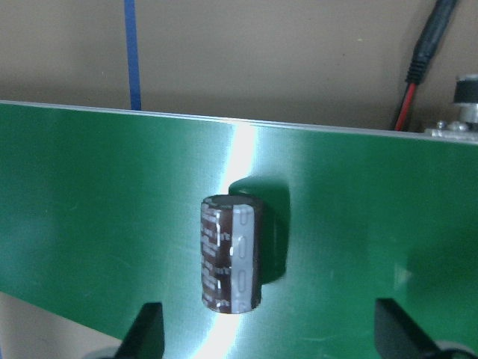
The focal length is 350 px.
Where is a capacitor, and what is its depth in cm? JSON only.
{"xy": [229, 217], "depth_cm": 15.3}
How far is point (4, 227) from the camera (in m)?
0.260
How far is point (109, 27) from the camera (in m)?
0.273
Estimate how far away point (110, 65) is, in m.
0.279
